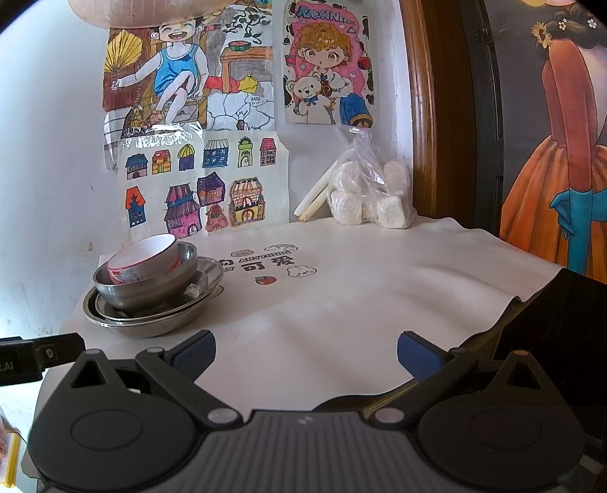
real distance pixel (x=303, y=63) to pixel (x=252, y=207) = 0.370 metres.
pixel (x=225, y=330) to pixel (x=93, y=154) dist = 0.468 metres.
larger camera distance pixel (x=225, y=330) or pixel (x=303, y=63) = Pixel (x=303, y=63).
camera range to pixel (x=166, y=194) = 0.526 metres.
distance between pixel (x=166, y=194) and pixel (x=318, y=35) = 0.526 metres.
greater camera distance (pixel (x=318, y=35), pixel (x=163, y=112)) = Pixel (x=318, y=35).
